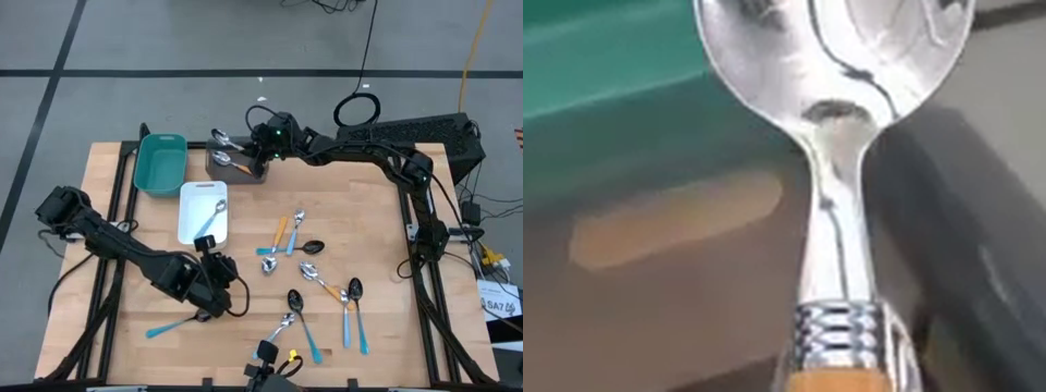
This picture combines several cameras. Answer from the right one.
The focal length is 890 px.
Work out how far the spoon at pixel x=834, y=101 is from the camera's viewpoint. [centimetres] The camera is 12.2 centimetres from the spoon at pixel x=834, y=101.
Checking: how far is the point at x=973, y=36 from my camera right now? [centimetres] Maybe 187.4 centimetres.
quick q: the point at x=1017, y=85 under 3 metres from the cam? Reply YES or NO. YES
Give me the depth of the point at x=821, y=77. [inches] 4.8 inches, roughly.
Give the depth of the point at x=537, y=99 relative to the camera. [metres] Estimated at 0.369 metres.
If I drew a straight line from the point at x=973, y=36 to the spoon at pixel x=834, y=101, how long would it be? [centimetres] ~181.9 centimetres
